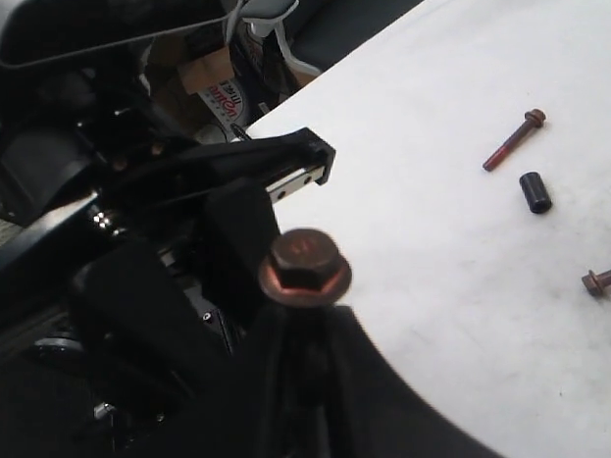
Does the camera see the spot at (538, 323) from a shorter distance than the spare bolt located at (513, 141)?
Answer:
Yes
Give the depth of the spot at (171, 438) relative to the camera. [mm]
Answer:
66 mm
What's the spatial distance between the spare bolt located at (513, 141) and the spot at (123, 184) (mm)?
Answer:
403 mm
